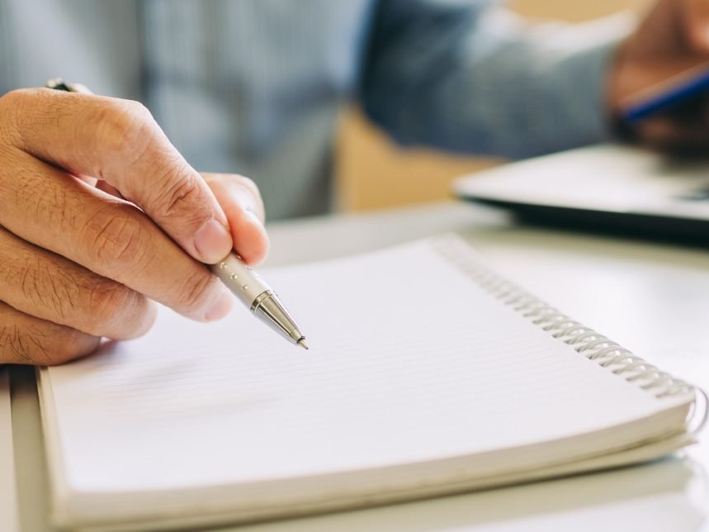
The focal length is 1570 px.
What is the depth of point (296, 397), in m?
0.411
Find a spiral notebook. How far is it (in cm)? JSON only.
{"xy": [348, 398], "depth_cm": 40.8}
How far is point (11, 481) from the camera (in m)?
0.397
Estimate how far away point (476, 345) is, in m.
0.440
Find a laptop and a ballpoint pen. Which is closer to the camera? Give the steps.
Laptop: at (632, 194), depth ≈ 61.9 cm
Ballpoint pen: at (238, 277), depth ≈ 44.1 cm
Comparison: 44.1 < 61.9
Answer: ballpoint pen
